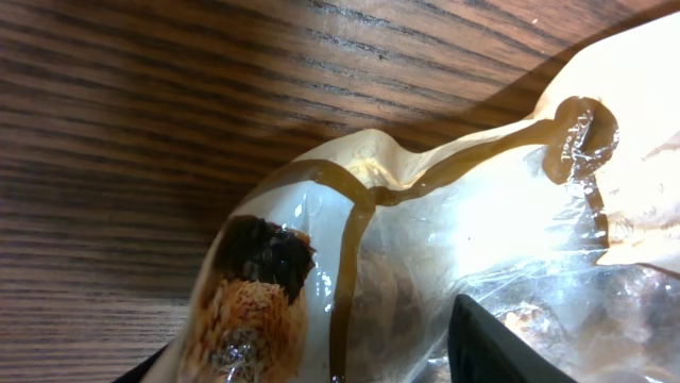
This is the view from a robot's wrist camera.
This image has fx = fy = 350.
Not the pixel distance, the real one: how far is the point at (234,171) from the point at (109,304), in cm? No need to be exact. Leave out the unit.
5
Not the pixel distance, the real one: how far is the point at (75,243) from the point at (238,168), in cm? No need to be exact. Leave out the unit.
4
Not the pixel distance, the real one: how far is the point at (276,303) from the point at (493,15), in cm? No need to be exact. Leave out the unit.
8
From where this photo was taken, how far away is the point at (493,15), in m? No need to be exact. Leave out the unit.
0.08
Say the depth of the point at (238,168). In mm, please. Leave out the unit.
82
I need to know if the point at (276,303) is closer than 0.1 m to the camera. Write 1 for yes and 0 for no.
1
